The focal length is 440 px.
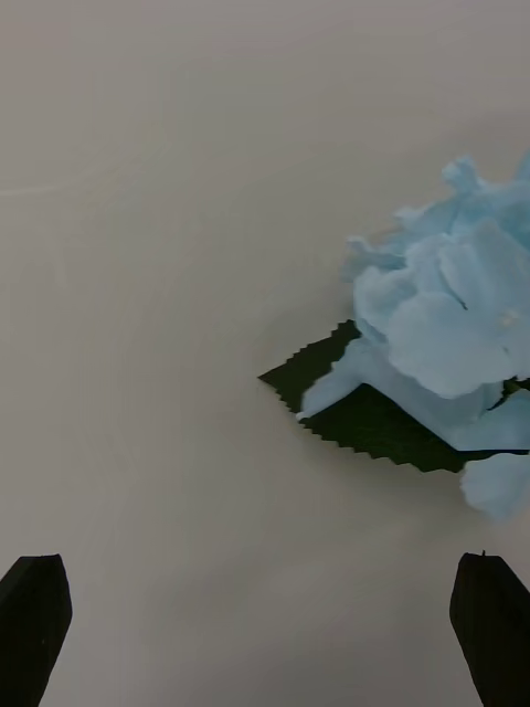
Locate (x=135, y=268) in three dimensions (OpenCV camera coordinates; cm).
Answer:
(-5.5, -3.7, 18.9)

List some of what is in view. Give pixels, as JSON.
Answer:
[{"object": "blue bloom", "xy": [452, 331]}]

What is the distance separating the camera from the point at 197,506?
18.0 centimetres

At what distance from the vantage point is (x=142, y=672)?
6.71 inches

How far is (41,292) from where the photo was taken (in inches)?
7.20

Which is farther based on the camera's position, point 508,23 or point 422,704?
point 508,23

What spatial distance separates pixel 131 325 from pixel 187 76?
0.12 meters

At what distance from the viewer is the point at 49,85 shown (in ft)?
0.64

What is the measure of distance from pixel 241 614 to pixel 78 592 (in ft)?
0.22

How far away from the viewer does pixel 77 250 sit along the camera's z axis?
0.612 feet

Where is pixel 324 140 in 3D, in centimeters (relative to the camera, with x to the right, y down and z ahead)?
(3.0, -10.2, 20.6)

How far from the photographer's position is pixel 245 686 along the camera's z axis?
174 millimetres

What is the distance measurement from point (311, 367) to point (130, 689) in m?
0.15

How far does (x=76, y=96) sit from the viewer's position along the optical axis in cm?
19.4

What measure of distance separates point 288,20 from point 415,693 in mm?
315

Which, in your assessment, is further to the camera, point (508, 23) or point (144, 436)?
point (508, 23)

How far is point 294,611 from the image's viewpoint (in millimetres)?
180
